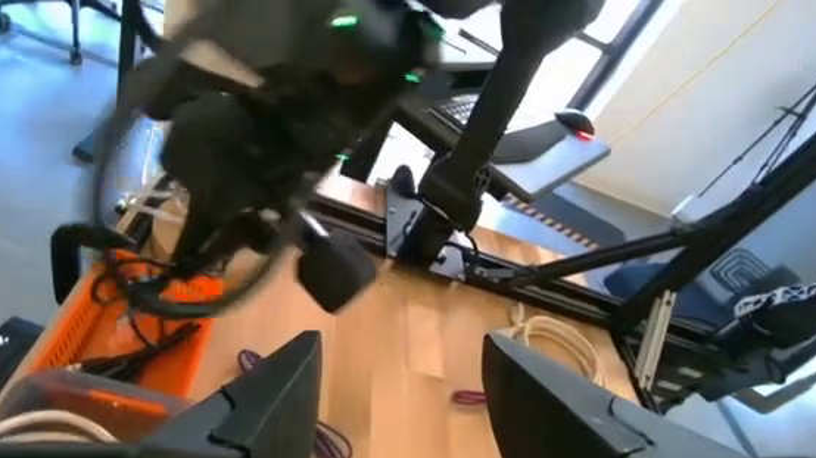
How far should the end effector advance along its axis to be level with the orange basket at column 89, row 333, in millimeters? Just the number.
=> 293
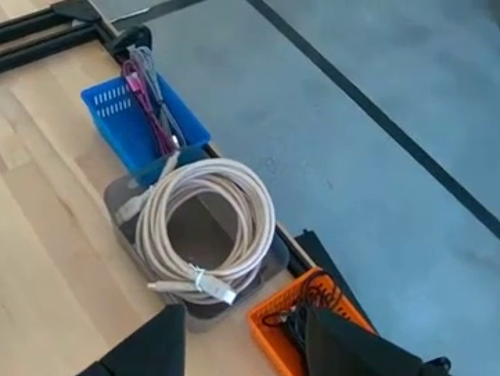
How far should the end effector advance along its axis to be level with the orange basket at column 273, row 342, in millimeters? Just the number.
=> 360
